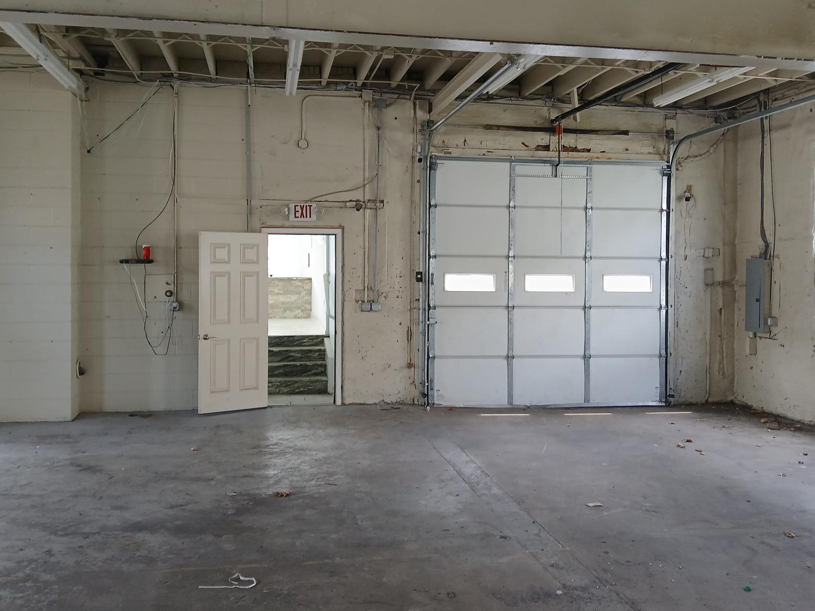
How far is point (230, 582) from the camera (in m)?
4.188
